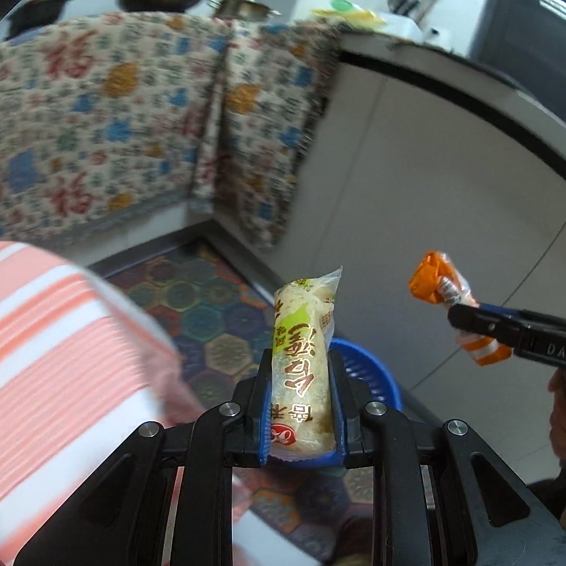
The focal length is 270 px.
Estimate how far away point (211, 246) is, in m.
1.09
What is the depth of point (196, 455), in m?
0.06
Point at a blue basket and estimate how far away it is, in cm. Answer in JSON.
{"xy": [362, 365], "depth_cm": 60.9}
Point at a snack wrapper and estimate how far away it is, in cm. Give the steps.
Position in the image: (303, 323)
Endpoints: (272, 362), (327, 364)
Apparent span = √((327 − 272)² + (364 − 362)²) = 55 px
Physical span ≈ 2.2 cm
Distance from the camera = focal length × physical span / apparent span = 270 × 2.2 / 55 = 10.8 cm
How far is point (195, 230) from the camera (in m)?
1.01
